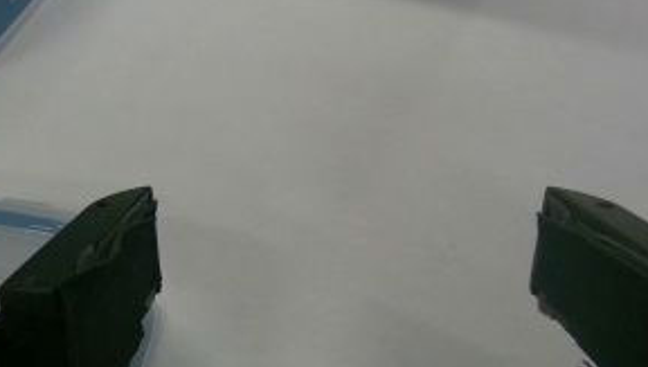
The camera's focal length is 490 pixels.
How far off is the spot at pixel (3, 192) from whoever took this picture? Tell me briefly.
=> It's 19.8 centimeters away.
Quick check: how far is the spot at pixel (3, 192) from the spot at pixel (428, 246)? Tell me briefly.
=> Somewhere around 17.3 centimeters.
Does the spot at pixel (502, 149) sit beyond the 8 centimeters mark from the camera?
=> yes
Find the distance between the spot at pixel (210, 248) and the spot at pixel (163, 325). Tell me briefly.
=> Around 3.0 centimeters.
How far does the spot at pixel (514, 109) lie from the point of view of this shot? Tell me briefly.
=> 18.9 centimeters, roughly.
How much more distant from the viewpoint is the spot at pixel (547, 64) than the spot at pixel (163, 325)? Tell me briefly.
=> The gap is 3.7 centimeters.
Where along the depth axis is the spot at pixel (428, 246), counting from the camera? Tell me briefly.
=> About 16.4 centimeters from the camera.
